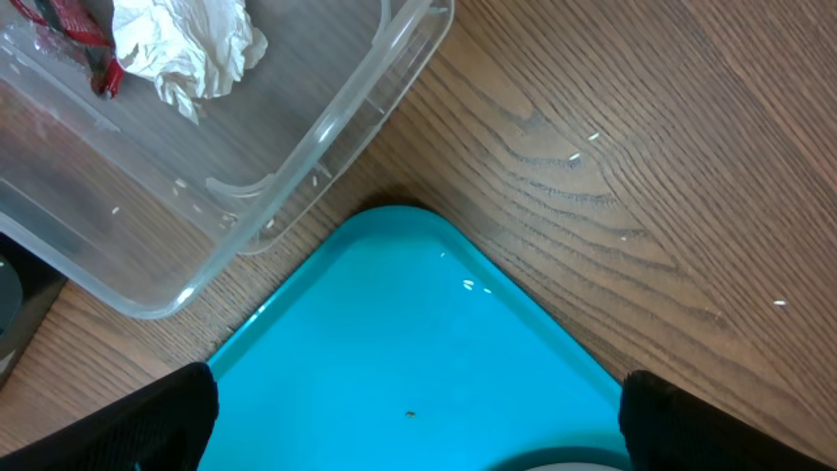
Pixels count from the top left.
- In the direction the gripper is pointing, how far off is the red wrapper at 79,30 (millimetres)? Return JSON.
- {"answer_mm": 171}
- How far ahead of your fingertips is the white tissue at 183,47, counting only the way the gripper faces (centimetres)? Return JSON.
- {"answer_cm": 13.6}
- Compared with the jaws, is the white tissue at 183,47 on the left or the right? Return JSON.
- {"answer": "left"}
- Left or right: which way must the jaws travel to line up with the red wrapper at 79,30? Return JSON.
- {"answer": "left"}
